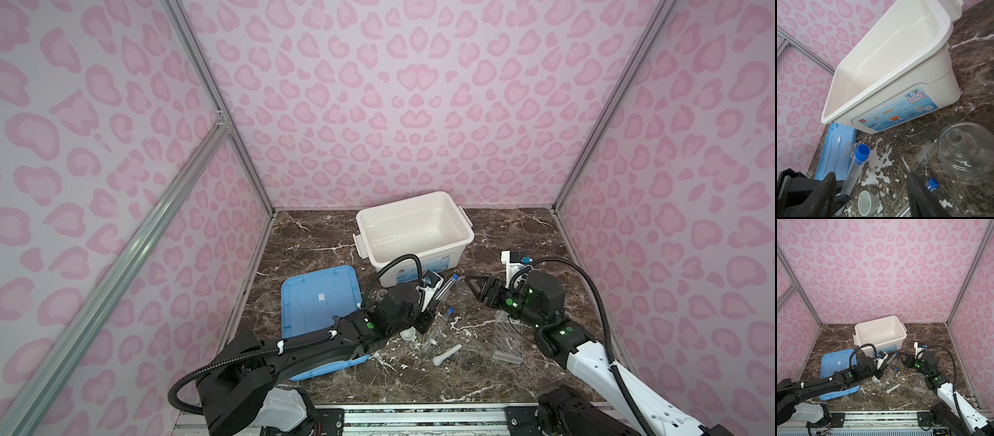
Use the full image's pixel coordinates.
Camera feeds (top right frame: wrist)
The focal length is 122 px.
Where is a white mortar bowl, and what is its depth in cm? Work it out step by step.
Position in the image: (867, 203)
Endpoints: (858, 201), (877, 208)
Apparent size = √((877 - 858)² + (208 - 201)²) = 20 px
Actual size ≈ 4.7 cm
Distance from the camera = focal length · actual size / apparent size = 122 · 4.7 / 20 = 28.7 cm
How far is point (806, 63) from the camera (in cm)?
78.2
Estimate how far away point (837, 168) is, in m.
0.469
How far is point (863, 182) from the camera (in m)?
0.358
